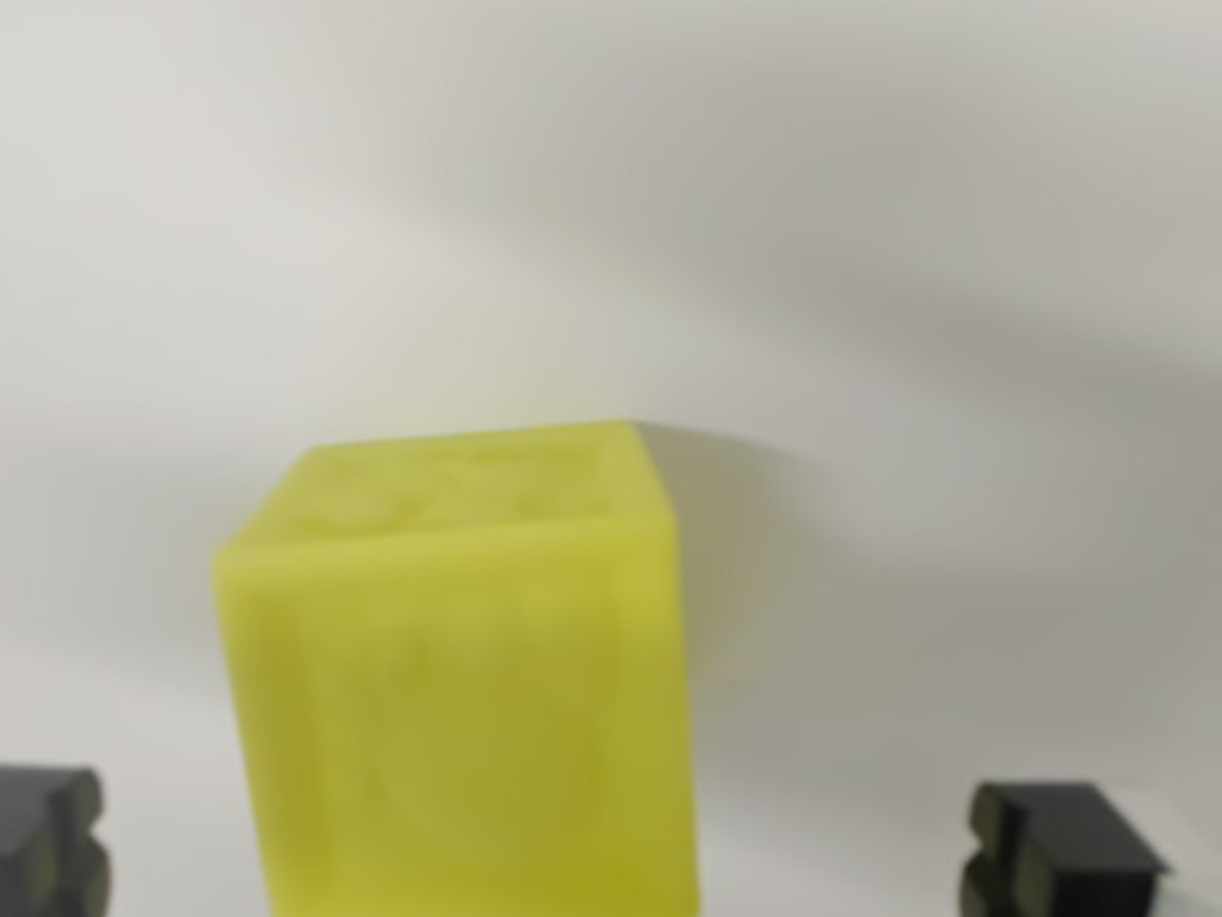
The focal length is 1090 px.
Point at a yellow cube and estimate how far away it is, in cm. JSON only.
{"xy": [453, 618], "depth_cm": 12.5}
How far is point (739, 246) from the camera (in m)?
0.16
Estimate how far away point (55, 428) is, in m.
0.17
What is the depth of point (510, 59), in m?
0.16
